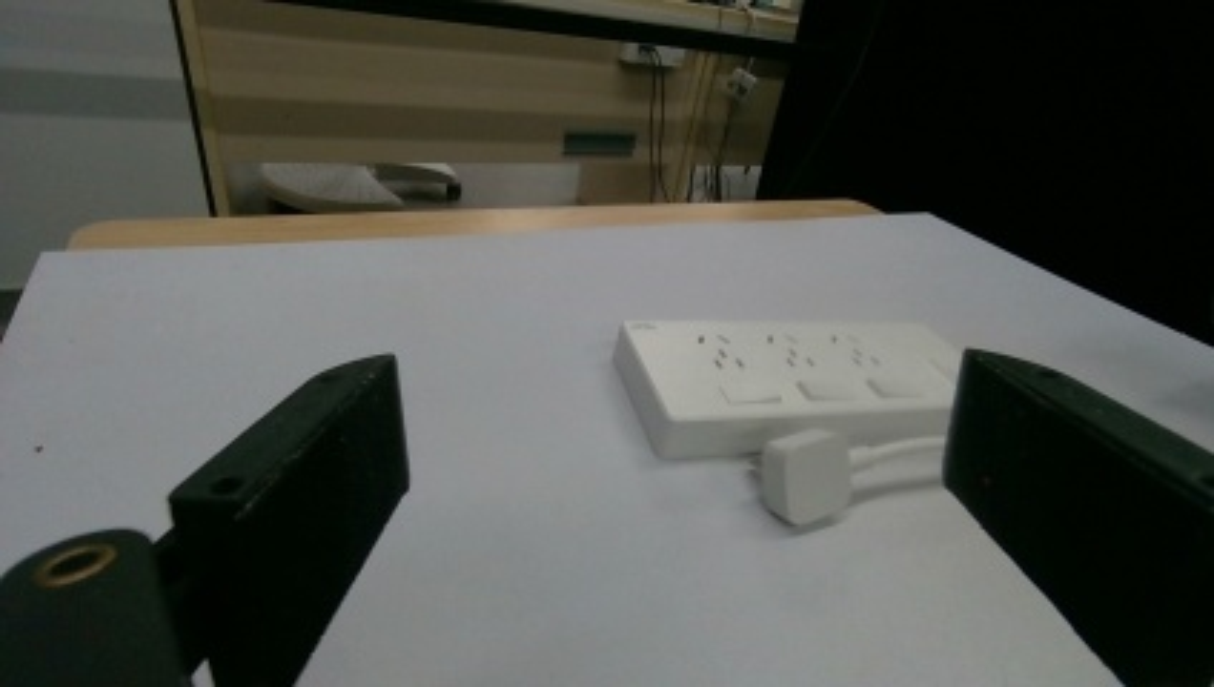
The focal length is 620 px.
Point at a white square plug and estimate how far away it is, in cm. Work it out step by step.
Position in the image: (805, 476)
Endpoints: (758, 484), (852, 471)
Span in pixels = √((852 − 758)² + (484 − 471)²) = 95 px
Actual span ≈ 4.2 cm
Depth = focal length × actual span / span in pixels = 620 × 4.2 / 95 = 27.4 cm
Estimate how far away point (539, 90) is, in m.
1.486
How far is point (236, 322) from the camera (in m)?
0.330
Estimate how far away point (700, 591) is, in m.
0.234
